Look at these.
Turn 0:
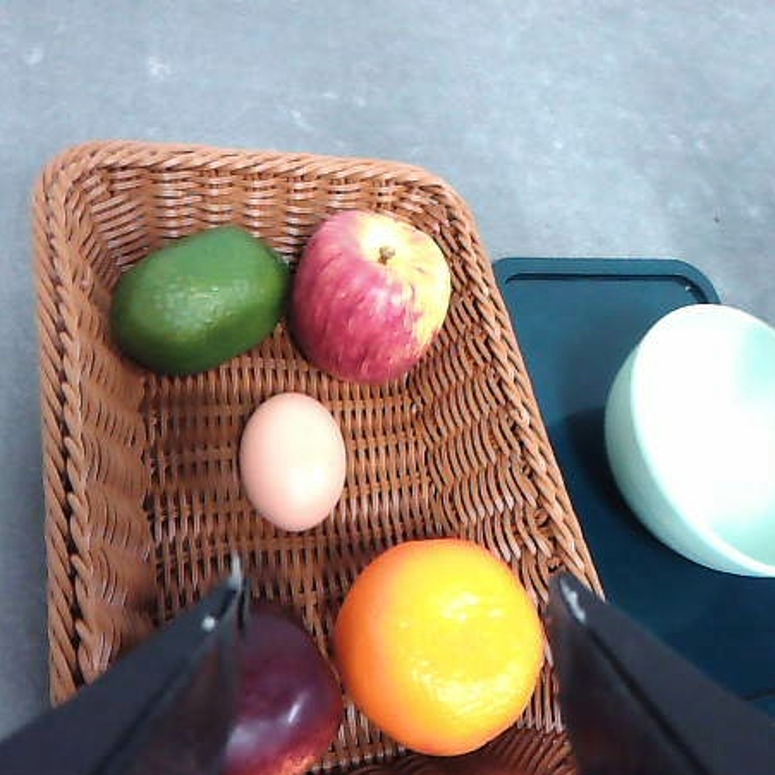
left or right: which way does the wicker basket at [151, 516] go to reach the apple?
right
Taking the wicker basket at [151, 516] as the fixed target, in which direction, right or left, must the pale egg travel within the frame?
left
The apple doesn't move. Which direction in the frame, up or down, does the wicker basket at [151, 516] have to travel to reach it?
up
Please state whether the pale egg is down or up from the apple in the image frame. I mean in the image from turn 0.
down
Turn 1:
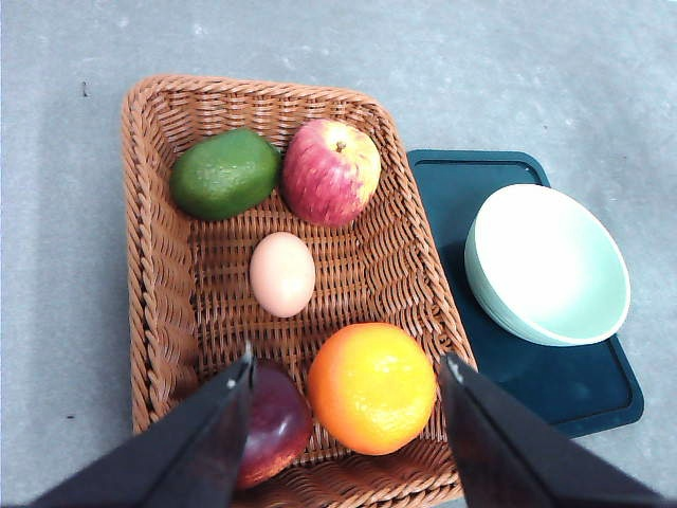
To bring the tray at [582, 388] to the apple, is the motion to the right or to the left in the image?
left
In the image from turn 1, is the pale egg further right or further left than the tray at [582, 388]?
left
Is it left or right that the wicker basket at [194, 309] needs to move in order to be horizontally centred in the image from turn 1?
right
